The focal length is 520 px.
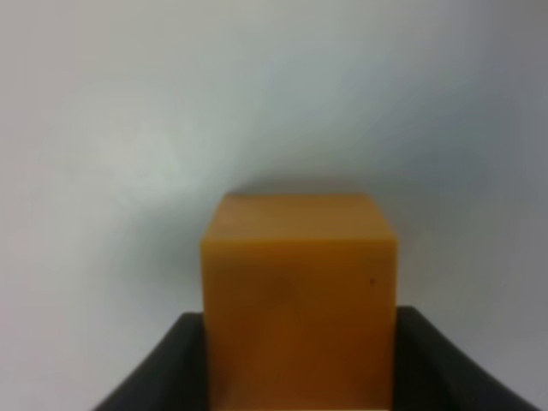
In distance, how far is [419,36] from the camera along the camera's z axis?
0.13m

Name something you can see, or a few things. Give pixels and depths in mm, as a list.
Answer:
- orange cube (300, 290): 116 mm

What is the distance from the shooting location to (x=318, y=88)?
13.0cm

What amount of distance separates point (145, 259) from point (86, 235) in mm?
17

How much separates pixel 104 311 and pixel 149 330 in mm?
14

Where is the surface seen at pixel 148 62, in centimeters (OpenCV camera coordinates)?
(-3.1, -3.5, 12.7)

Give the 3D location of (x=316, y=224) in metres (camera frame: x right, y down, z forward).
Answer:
(0.009, 0.004, 0.122)

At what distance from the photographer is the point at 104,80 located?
12.8 cm

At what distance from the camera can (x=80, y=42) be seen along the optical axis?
0.12 meters

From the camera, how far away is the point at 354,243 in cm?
11.3

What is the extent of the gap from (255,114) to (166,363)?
0.207ft

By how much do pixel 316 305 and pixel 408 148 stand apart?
1.89 inches

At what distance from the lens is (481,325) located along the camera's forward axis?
0.342 feet

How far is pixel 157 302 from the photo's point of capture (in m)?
0.15

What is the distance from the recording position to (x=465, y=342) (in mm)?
109
